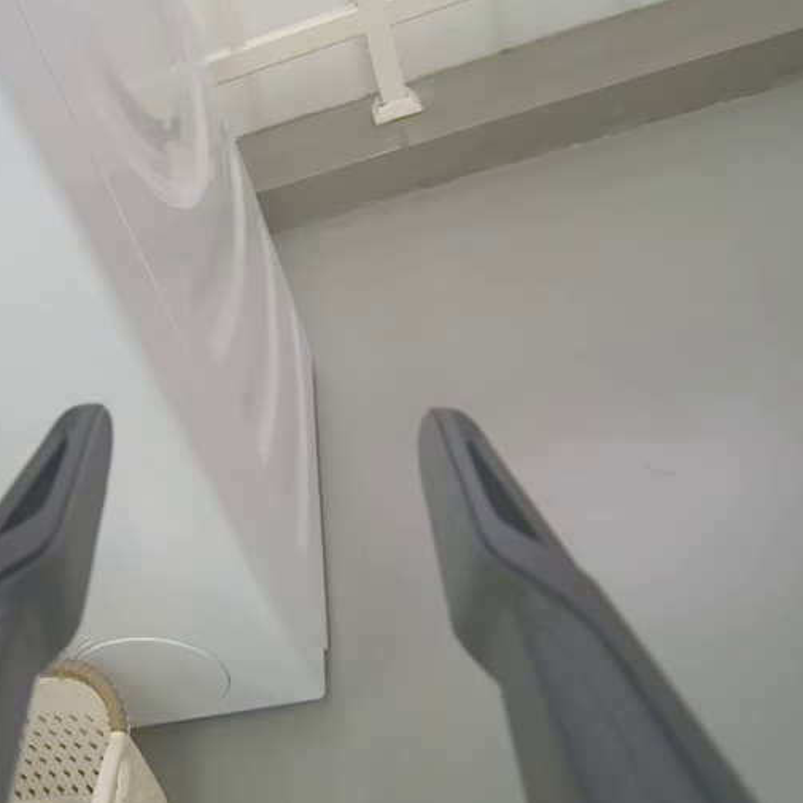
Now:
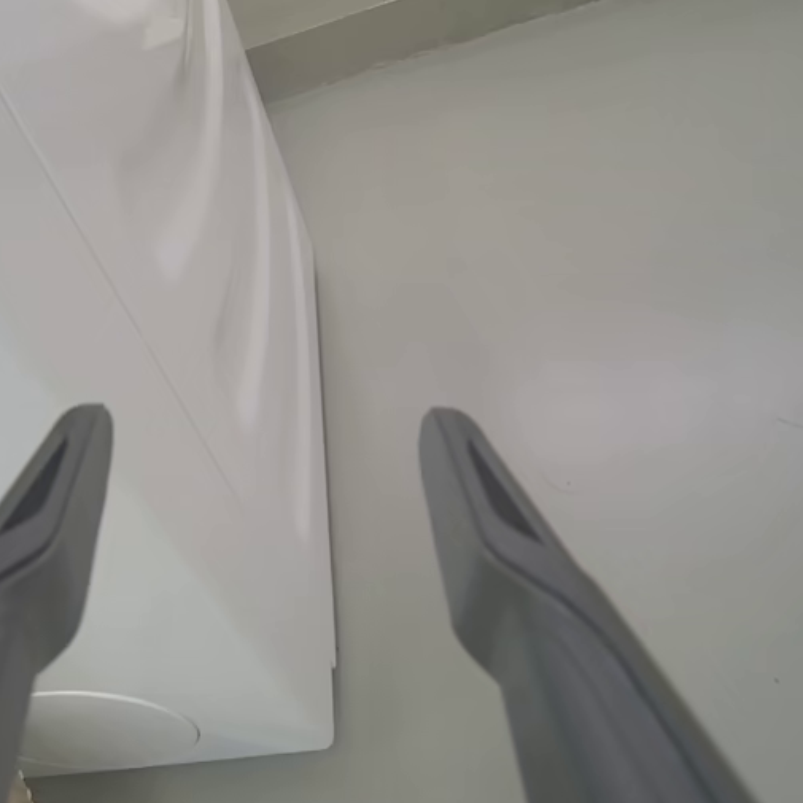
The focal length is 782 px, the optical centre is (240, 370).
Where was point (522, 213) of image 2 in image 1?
[474, 322]
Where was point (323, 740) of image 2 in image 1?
[318, 691]
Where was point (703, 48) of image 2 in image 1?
[617, 194]
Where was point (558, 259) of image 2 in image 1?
[499, 357]
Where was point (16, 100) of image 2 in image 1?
[148, 265]
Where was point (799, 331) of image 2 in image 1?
[669, 407]
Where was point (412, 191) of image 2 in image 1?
[390, 305]
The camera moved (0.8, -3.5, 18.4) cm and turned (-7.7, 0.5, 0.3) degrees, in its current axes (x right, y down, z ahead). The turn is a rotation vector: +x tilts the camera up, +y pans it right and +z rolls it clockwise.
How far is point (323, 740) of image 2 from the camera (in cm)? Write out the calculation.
Same point in image 1: (318, 691)
Lens distortion: small
Without the rotation = (318, 691) rotated by (7.7, -0.5, -0.3) degrees = (309, 573)
Disparity in y = 573 - 740 = -167 px
Pixels from centre = 573 - 370 = 203 px
Depth = (focal length * move down - pixels from centre * move ahead) / disparity = (782 * (-3.5) - 203 * 18.4) / (-167) = (-2737 - 3735.2) / (-167) = -6472.2 / (-167) = 38.8 cm
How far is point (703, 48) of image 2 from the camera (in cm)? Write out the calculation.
Same point in image 1: (617, 194)
Lens distortion: too large to triangulate
Depth by eye: about 74.3 cm
